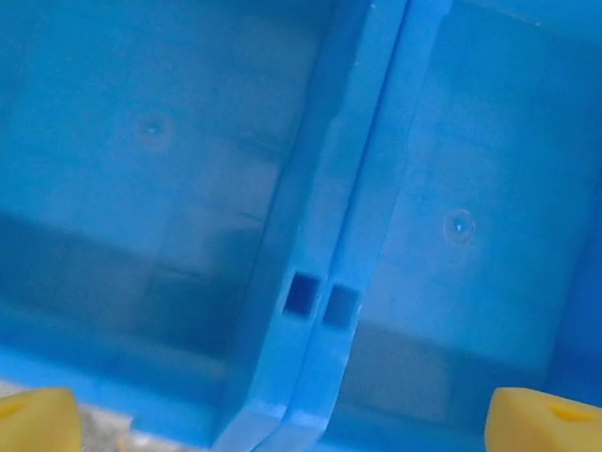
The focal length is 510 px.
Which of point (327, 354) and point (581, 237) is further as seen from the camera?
point (581, 237)

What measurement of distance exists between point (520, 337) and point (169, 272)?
0.568 ft

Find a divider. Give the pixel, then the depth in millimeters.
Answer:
(341, 170), 134 millimeters

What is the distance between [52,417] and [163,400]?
0.102m

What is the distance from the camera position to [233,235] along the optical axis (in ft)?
0.784

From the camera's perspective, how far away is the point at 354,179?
13.4cm

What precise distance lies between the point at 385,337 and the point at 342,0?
15.5cm

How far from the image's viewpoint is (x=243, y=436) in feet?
0.493

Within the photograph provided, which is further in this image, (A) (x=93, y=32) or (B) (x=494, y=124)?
(B) (x=494, y=124)

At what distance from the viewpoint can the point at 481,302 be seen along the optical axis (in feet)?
0.833

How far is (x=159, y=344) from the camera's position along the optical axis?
23.2cm

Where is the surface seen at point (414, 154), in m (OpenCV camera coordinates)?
(0.055, -0.034, 0.252)

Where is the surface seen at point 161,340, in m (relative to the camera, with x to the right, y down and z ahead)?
(-0.064, 0.052, 0.232)

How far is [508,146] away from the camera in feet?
0.848

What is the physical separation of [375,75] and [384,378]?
6.26 inches

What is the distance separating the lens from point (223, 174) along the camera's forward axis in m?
0.239

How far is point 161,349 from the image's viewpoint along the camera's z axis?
231 mm
